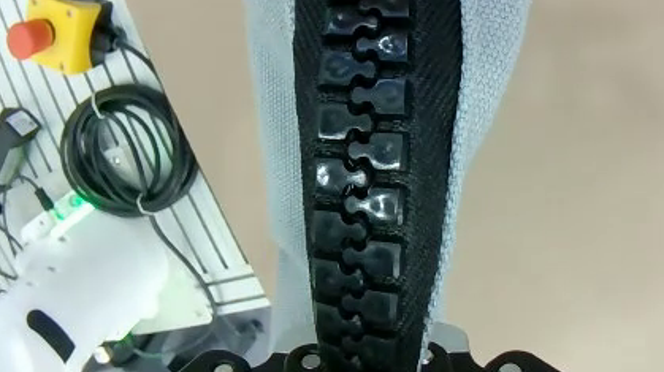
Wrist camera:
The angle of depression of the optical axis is 61 degrees.
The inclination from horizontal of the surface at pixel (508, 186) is 0 degrees.
